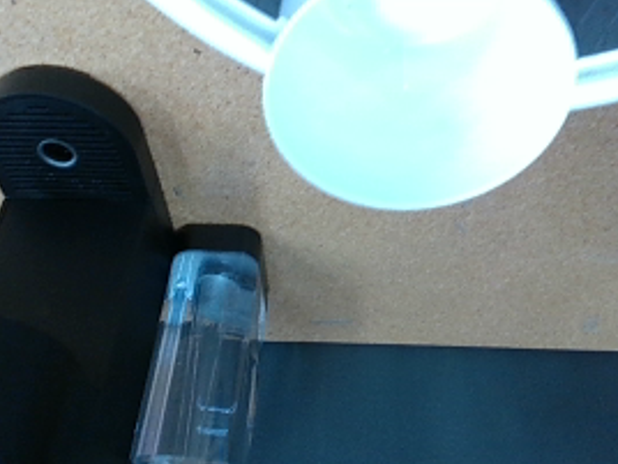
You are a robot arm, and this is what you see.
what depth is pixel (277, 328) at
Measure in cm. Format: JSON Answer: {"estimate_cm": 77.4}
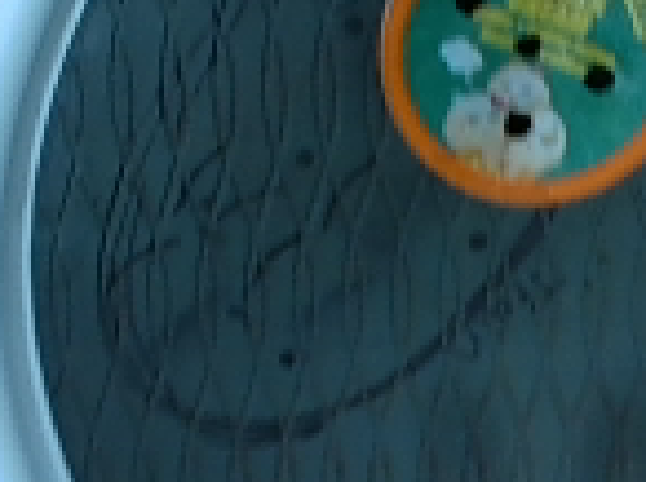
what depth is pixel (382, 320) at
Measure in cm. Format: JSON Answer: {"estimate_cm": 28.1}
